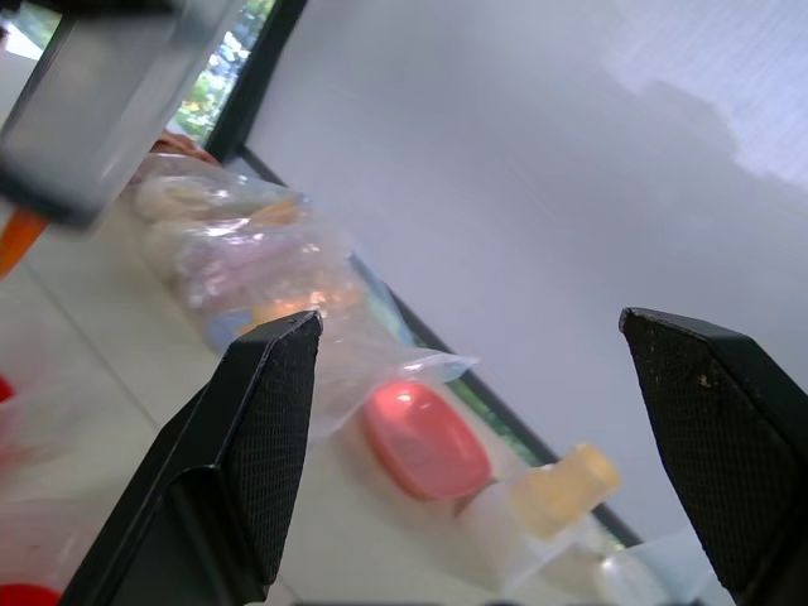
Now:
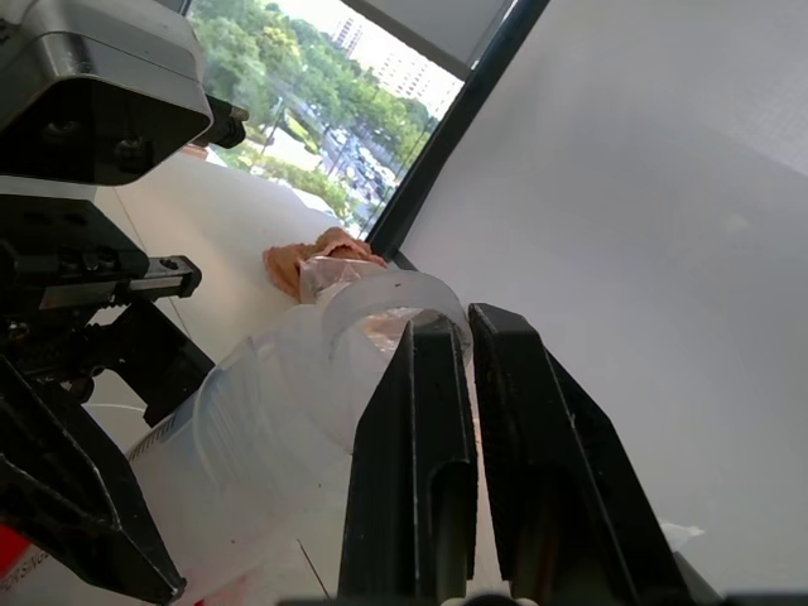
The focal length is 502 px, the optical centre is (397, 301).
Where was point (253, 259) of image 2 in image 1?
hidden
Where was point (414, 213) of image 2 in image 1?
[258, 102]
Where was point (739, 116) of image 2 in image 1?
[529, 12]
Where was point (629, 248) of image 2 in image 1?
[444, 134]
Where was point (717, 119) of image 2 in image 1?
[513, 13]
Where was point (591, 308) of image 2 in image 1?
[414, 189]
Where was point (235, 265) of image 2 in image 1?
hidden
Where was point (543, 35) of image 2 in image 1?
out of view
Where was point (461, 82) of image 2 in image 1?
out of view
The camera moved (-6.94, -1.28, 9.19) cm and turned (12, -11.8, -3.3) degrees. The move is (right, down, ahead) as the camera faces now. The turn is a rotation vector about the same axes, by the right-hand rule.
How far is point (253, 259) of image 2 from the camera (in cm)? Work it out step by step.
Same point in image 1: hidden, so can't triangulate
Estimated depth ≈ 61.3 cm
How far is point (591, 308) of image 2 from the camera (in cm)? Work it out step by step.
Same point in image 1: (414, 189)
Lens distortion: small
Without the rotation = (414, 189) rotated by (-12, 11.8, 3.3) degrees = (522, 299)
Disparity in x = 522 − 591 = -69 px
Pixels from centre = 522 − 397 = 125 px
Depth = (focal length × move right − pixels from centre × move ahead) / disparity = (502 × (-6.94) − 125 × 9.19) / (-69) = (-3483.88 − 1148.75) / (-69) = -4632.63 / (-69) = 67.1 cm
